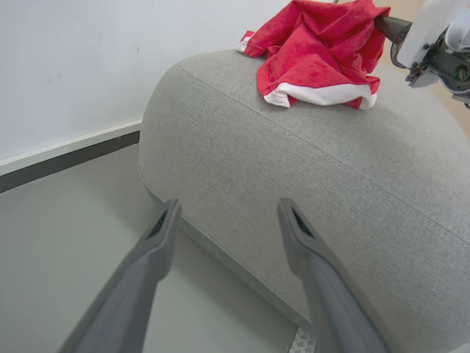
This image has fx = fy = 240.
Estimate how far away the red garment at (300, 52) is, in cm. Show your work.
Real size ~ 20.0 cm
Edge pixels: (240, 51), (380, 54)
Apparent size = sqrt((380 - 240)**2 + (54 - 51)**2) = 140 px
Distance = focal length * real size / apparent size = 240 * 20.0 / 140 = 34.3 cm
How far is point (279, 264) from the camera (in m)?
0.33
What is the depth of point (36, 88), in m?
0.42
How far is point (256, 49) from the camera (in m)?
0.37
